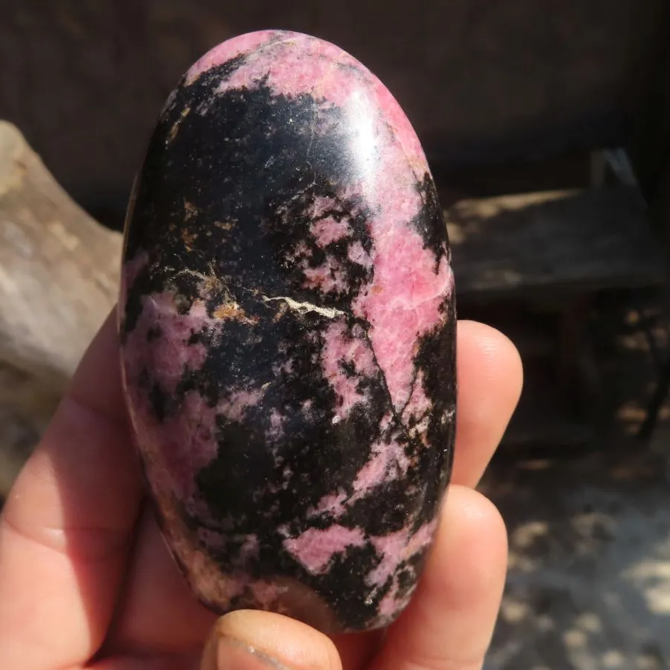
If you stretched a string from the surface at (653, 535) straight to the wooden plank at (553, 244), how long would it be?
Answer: 0.51 metres
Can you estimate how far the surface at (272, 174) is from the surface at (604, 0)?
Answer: 1.08 metres
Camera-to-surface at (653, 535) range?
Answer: 1.75 metres
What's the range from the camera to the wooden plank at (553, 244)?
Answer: 1.73 metres
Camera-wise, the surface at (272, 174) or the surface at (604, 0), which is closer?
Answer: the surface at (272, 174)
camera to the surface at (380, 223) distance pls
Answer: 0.92 metres
